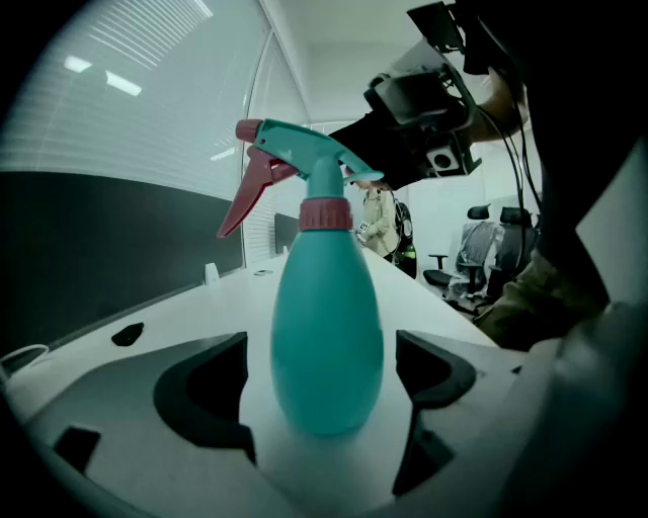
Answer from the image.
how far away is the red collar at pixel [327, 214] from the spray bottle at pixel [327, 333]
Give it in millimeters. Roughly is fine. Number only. 66
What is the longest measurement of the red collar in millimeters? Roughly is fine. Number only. 31
